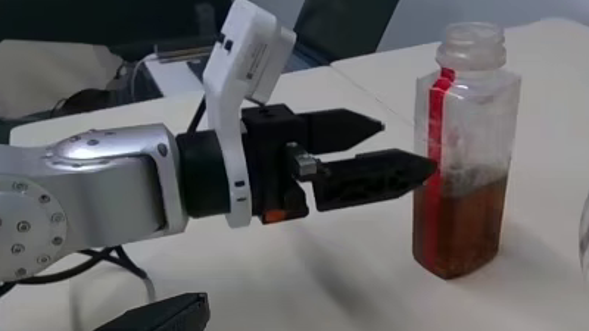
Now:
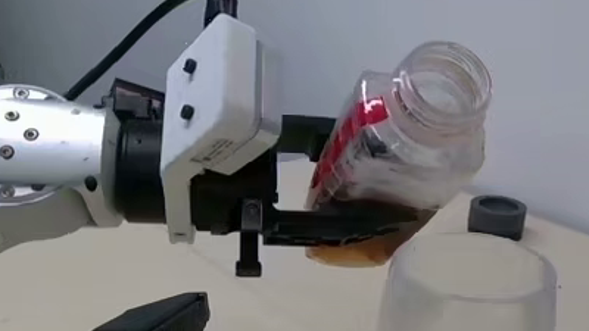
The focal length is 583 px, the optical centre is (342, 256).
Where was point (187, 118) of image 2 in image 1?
moved
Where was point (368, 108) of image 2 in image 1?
moved
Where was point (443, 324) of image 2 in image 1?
out of view
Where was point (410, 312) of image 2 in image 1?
out of view
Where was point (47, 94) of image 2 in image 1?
moved
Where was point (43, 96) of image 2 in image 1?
moved
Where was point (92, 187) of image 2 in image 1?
moved
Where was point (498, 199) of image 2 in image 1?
out of view
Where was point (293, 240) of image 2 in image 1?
moved
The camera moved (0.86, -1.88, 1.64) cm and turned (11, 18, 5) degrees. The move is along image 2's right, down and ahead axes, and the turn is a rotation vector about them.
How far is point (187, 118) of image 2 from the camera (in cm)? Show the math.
In image 1: it moved, so can't triangulate
Depth by eye ≈ 21.6 cm
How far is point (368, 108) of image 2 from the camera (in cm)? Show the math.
In image 1: it moved, so can't triangulate
Depth by eye ≈ 21.3 cm
